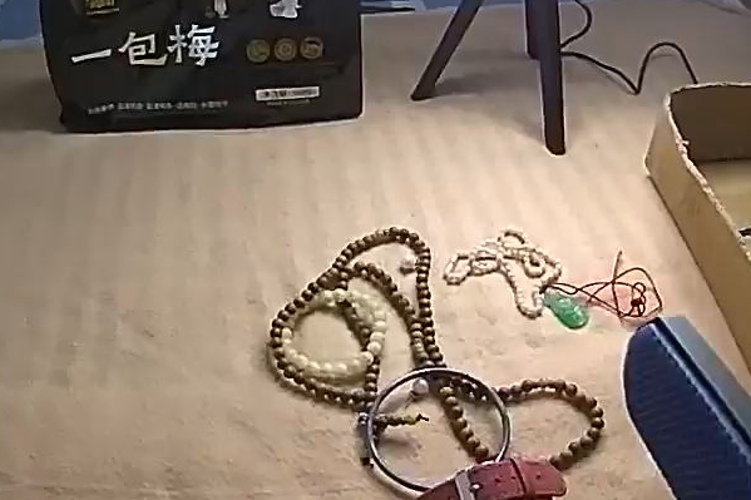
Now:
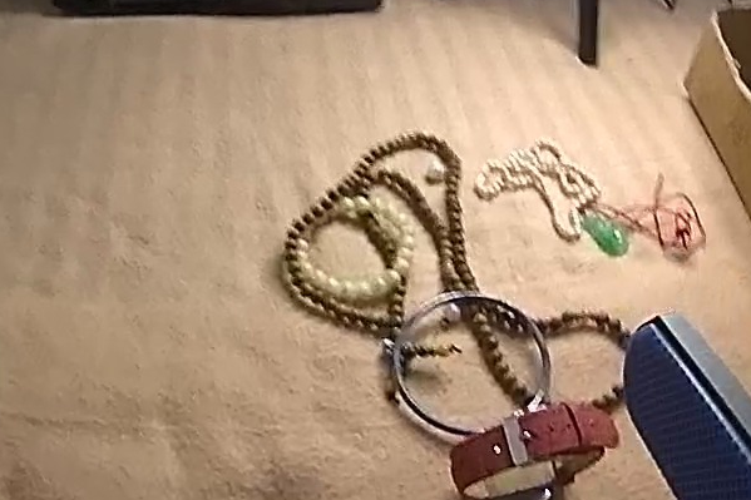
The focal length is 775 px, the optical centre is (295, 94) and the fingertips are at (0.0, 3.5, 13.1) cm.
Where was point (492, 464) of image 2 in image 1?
out of view
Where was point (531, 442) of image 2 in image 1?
[479, 492]
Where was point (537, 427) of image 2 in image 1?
[484, 480]
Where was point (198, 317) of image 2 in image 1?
[196, 399]
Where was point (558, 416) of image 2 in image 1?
[505, 469]
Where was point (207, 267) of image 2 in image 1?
[203, 355]
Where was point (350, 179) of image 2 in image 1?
[329, 273]
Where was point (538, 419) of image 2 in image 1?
[486, 472]
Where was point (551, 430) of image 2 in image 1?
[497, 481]
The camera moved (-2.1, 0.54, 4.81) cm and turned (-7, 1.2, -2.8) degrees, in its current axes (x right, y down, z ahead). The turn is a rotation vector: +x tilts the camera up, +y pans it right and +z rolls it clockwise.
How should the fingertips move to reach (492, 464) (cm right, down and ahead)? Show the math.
Same point in image 1: out of view, so can't triangulate
Depth by eye: about 24.1 cm
Right of the camera: about 6.8 cm
Down from the camera: about 12.8 cm
From the fingertips = (right, down, depth) - fingertips = (6.8, 12.8, 24.1) - (0.0, 3.5, 13.1) = (6.8, 9.3, 11.0) cm
Between the fingers? no
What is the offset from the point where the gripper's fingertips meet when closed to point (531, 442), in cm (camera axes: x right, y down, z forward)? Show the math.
Same point in image 1: (479, 492)
Lens distortion: large, but it mostly cancels out here
Without the rotation = (479, 492) rotated by (7, -1.2, 2.8) degrees = (436, 385)
Shift in x = 436 - 531 = -95 px
Pixels from centre = 436 - 295 = 141 px
Depth = (focal length * move right - pixels from centre * move ahead) / shift = (775 * (-2.1) - 141 * 4.81) / (-95) = (-1627.5 - 678.21) / (-95) = -2305.71 / (-95) = 24.3 cm
Right of the camera: about 8.3 cm
Down from the camera: about 12.2 cm
From the fingertips = (right, down, depth) - fingertips = (8.3, 12.2, 24.3) - (0.0, 3.5, 13.1) = (8.3, 8.7, 11.2) cm
Between the fingers? no
